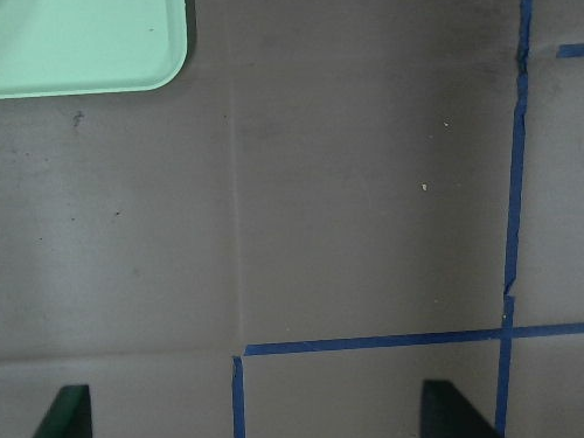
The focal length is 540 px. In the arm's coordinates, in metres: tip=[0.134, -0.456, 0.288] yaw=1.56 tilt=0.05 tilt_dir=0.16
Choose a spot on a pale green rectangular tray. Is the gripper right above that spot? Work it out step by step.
Pale green rectangular tray: at (78, 13)
Going straight down, the gripper lands at: (225, 219)
Gap right in the picture ≈ -0.111 m
Gap up in the picture ≈ 0.164 m
Picture right, in the arm's axes = (cos(yaw), sin(yaw)) = (cos(1.56), sin(1.56)) = (0.011, 1.000)
Picture up, in the arm's axes = (-sin(yaw), cos(yaw)) = (-1.000, 0.011)
Move = gap right · picture right + gap up · picture up = -0.111 · (0.011, 1.000) + 0.164 · (-1.000, 0.011) = (-0.165, -0.109) m
New position = tip + move = (0.134, -0.456) + (-0.165, -0.109) = (-0.031, -0.565) m
Length of the move = √((-0.165)² + (-0.109)²) = 0.198 m
Lined up (within 0.02 m)? 0.198 ≥ 0.02, so no
